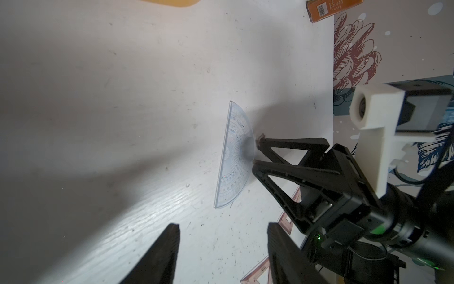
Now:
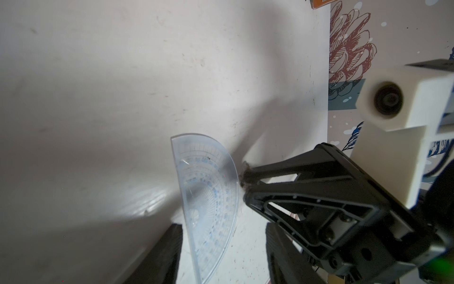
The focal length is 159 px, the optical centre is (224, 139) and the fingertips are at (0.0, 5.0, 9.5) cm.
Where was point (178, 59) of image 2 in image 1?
[191, 67]
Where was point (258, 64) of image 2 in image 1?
[255, 71]
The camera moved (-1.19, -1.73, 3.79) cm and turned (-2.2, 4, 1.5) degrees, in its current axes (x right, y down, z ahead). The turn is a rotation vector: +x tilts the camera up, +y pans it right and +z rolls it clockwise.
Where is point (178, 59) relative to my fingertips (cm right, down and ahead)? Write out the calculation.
Same point in image 1: (191, 67)
Lens distortion: small
With the camera's turn undone = (191, 67) rotated by (2.2, -4, -1.5) degrees = (176, 59)
Shift in x = 176 − 178 = -2 px, too small to triangulate
Depth by eye ≈ 9.0 cm
Right of the camera ≈ -2.6 cm
Down from the camera ≈ -4.2 cm
From the fingertips = (right, down, depth) − fingertips = (-2.6, -4.2, 9.0) − (0.0, 5.0, 9.5) = (-2.6, -9.2, -0.5) cm
Is that point where the fingertips would close? no
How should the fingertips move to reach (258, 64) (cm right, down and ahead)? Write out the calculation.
Same point in image 1: (255, 71)
Lens distortion: small
With the camera's turn undone = (255, 71) rotated by (2.2, -4, -1.5) degrees = (242, 64)
Shift in x = 242 − 258 = -16 px
Pixels from centre = 242 − 224 = 18 px
Depth = (focal length × move right − pixels from centre × move ahead) ÷ shift = (159 × (-1.19) − 18 × 3.79) ÷ (-16) = (-189.21 − 68.22) ÷ (-16) = -257.43 ÷ (-16) = 16.1 cm
Right of the camera ≈ 3.5 cm
Down from the camera ≈ -7.1 cm
From the fingertips = (right, down, depth) − fingertips = (3.5, -7.1, 16.1) − (0.0, 5.0, 9.5) = (3.5, -12.1, 6.6) cm
Is that point where the fingertips would close? no
